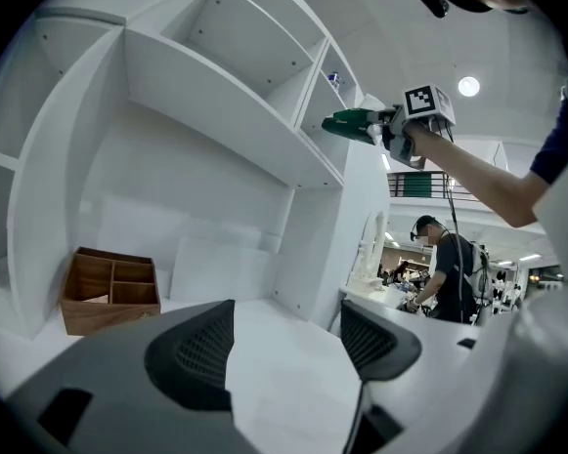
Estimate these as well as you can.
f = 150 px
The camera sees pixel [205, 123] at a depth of 32.8cm.
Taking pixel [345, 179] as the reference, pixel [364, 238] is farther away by 77.4cm.
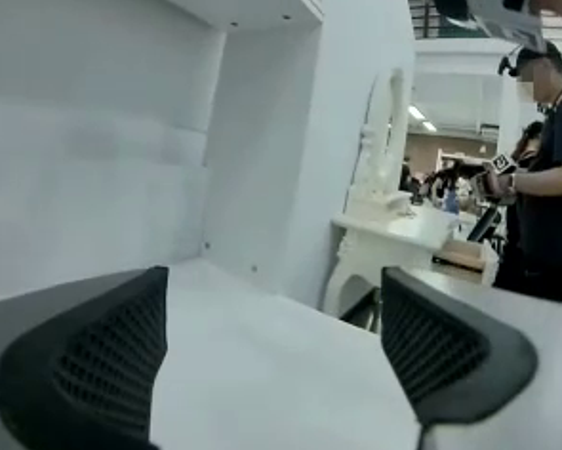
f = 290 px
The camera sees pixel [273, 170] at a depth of 50.9cm.
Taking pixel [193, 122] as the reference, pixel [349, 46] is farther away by 40.3cm.
